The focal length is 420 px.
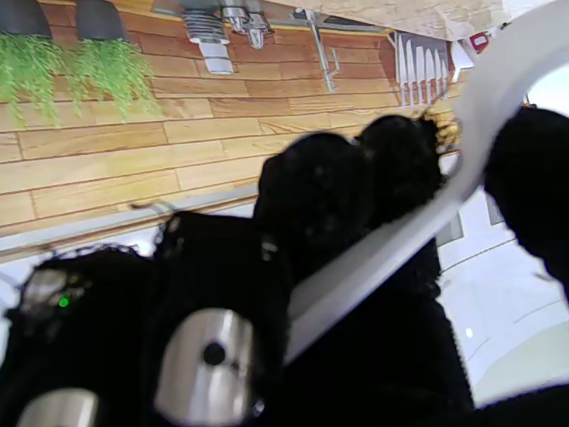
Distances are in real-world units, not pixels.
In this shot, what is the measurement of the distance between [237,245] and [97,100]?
0.437 metres

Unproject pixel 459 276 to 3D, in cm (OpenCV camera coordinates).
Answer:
(33.9, 12.0, 84.0)

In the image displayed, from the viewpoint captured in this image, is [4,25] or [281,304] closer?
[281,304]

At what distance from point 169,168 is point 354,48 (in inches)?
18.00

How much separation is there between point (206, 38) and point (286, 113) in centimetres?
15.6

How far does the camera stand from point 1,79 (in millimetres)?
380

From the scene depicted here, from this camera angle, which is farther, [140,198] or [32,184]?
[140,198]

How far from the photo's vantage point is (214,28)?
55.1 centimetres

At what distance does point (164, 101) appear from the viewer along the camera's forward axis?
0.488 meters

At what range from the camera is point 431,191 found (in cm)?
8.3

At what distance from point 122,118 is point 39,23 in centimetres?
12.1

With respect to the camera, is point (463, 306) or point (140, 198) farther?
point (463, 306)

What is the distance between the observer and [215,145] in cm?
52.6

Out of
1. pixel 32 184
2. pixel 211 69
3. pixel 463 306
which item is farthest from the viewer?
pixel 463 306

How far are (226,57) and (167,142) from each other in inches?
6.48

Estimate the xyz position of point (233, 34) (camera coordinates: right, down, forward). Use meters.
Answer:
(-0.072, -0.250, 0.577)

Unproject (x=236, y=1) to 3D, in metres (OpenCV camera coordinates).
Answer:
(-0.067, -0.296, 0.572)

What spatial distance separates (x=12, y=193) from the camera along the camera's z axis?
37.1 centimetres

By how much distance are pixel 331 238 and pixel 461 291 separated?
842 mm

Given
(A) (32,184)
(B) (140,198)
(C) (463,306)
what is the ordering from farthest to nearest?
(C) (463,306) → (B) (140,198) → (A) (32,184)

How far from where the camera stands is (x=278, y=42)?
634mm

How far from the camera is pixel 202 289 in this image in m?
0.058

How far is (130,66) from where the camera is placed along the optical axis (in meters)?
0.467
